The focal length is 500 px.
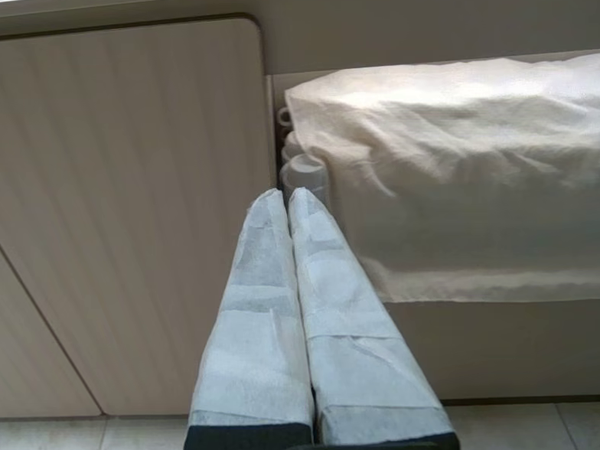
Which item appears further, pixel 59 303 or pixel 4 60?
pixel 59 303

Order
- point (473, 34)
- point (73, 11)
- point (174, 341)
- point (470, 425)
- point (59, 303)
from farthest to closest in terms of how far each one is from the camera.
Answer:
point (470, 425) → point (174, 341) → point (59, 303) → point (473, 34) → point (73, 11)

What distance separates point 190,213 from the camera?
0.666 metres

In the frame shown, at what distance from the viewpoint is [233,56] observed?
1.708 ft

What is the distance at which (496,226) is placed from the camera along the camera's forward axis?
0.834 metres

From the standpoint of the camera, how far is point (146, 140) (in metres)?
0.583

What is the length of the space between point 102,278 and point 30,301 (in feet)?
0.484

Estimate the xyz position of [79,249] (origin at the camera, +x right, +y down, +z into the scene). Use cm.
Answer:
(-32.5, 3.7, 70.1)

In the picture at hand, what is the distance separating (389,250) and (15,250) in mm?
586

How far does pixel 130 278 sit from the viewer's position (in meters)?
0.751

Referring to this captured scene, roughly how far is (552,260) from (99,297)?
732mm

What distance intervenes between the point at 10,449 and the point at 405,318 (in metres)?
0.915

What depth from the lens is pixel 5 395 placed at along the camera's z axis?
39.16 inches

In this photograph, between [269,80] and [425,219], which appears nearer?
[269,80]

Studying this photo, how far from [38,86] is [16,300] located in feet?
1.370

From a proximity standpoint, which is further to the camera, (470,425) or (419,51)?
(470,425)

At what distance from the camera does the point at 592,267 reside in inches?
33.07

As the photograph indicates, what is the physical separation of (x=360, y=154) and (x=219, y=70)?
1.083ft

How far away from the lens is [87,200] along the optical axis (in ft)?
2.102

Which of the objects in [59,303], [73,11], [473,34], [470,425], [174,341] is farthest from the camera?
[470,425]

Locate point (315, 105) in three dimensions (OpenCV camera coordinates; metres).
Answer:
(0.024, -0.199, 0.847)

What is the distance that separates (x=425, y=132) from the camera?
0.820 m

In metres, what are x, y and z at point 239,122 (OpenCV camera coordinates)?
(-0.070, -0.119, 0.574)
